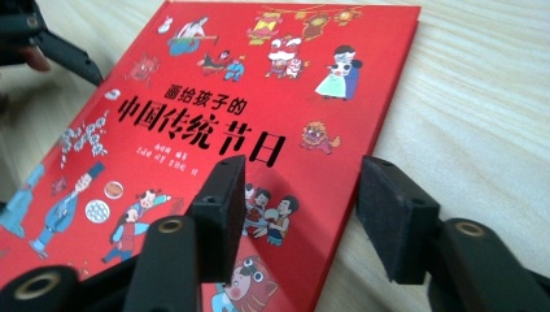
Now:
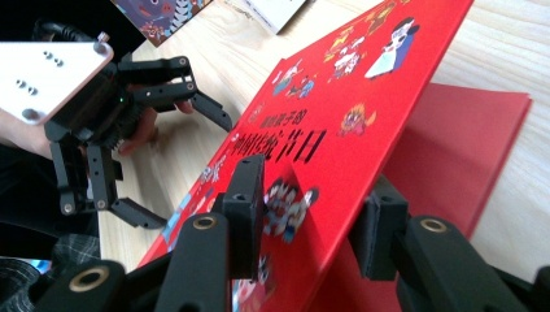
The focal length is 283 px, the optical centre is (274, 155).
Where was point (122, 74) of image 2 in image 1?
out of view
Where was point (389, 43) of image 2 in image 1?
moved
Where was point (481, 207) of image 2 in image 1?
[382, 130]
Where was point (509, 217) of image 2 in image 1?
[408, 136]
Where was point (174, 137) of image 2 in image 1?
[31, 103]
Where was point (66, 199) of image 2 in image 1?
out of view
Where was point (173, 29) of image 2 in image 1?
out of view
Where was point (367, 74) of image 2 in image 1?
moved
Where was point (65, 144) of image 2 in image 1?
out of view
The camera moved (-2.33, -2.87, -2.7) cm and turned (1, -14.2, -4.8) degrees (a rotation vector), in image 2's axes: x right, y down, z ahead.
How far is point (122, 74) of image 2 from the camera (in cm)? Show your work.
Match in image 1: out of view, so can't triangulate
Depth by eye ~ 21.9 cm
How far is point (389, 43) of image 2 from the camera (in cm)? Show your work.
Match in image 1: it moved, so can't triangulate
Depth by eye ~ 9.8 cm
